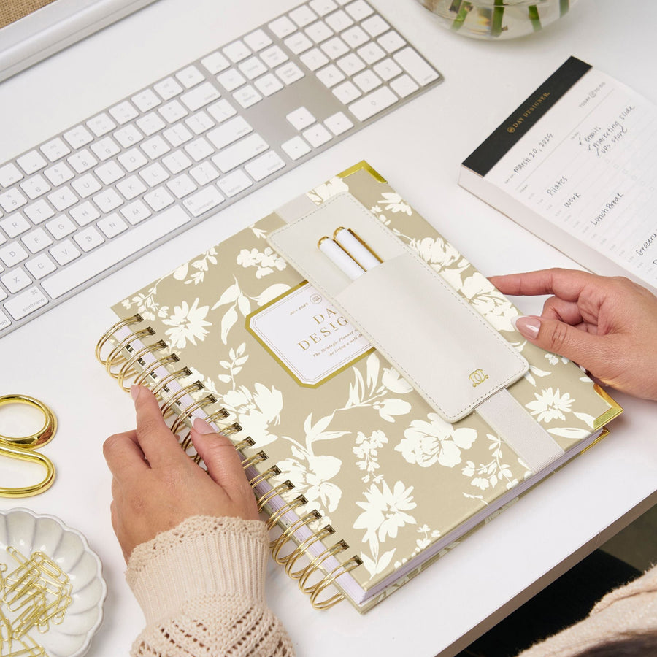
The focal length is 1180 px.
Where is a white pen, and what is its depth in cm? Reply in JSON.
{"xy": [340, 258], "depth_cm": 73.3}
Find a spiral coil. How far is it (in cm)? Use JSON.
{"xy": [172, 401], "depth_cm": 71.2}
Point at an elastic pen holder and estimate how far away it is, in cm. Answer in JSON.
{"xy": [406, 309], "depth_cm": 71.6}
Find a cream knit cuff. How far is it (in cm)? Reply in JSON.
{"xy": [198, 564], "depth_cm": 65.1}
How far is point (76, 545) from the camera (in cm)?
68.5
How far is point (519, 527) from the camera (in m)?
0.70
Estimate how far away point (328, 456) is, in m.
0.69
